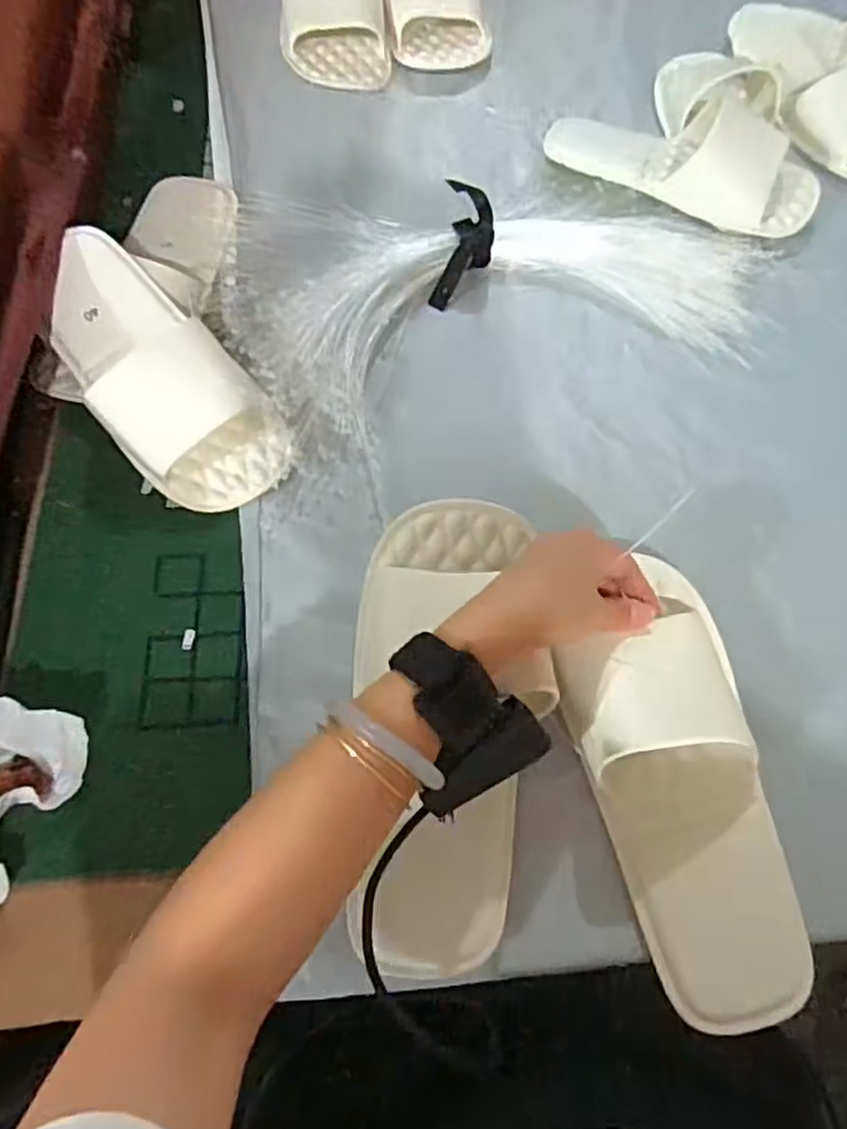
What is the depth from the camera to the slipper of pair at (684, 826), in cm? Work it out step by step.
Edges: (635, 555), (790, 1018)
Actual size across the view: about 28.0 cm
Size in pixels = sqrt((790 - 635)^2 + (1018 - 555)^2) = 488 px
Focal length: about 710 px
Depth = focal length * actual size / size in pixels = 710 * 28.0 / 488 = 40.7 cm
